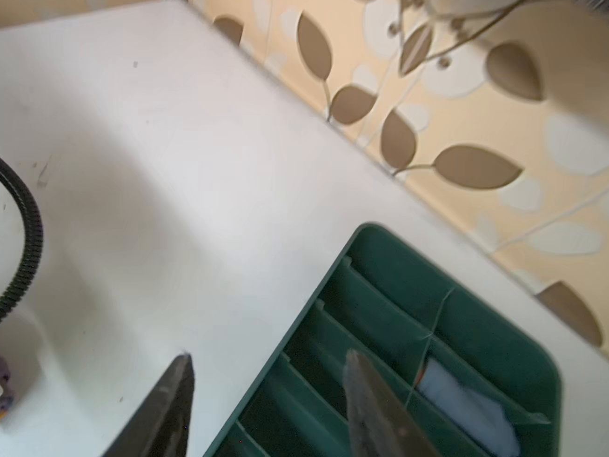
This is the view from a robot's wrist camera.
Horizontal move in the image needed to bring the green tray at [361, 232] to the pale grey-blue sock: right.
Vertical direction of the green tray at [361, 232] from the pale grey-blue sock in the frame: up
